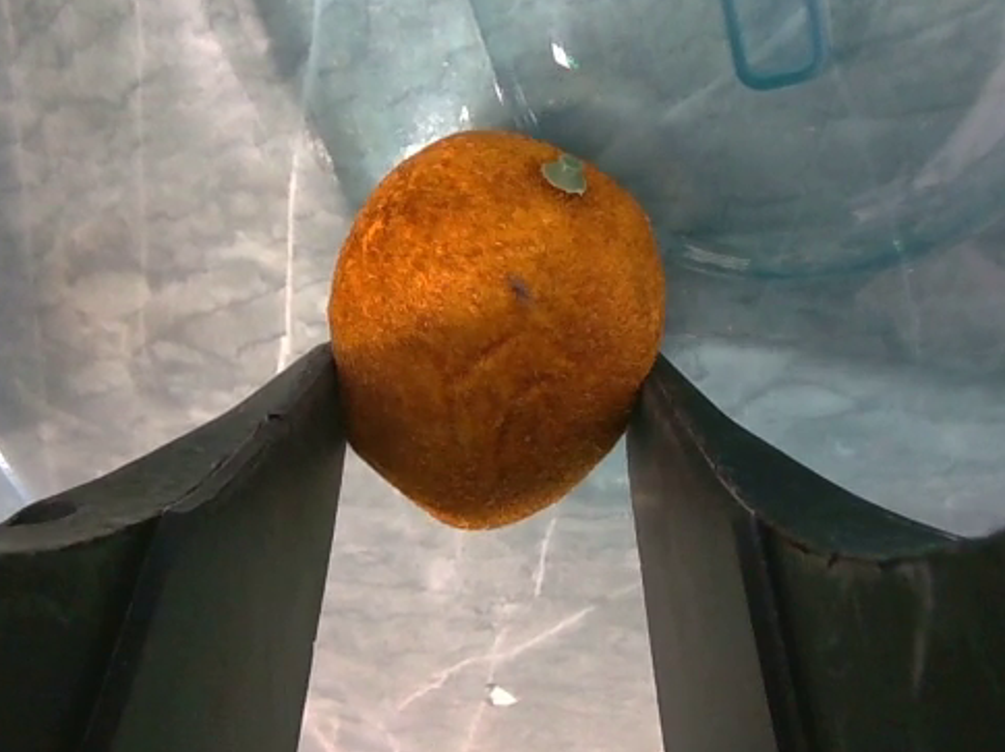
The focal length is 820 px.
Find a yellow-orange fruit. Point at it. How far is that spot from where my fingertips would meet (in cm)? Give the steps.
Where the fingertips would meet: at (486, 368), depth ≈ 14.9 cm
Yellow-orange fruit: at (496, 301), depth ≈ 11.7 cm
Ahead = object depth − fingertip depth = 11.7 − 14.9 = -3.2 cm
Right of the fingertips ≈ 0.3 cm
Down from the fingertips ≈ -1.4 cm
Total distance = √(ahead² + right² + down²) = √((-3.2)² + 0.3² + (-1.4)²) = 3.5 cm
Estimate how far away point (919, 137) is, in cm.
13.1
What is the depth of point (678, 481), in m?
0.10
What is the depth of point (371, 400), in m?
0.13
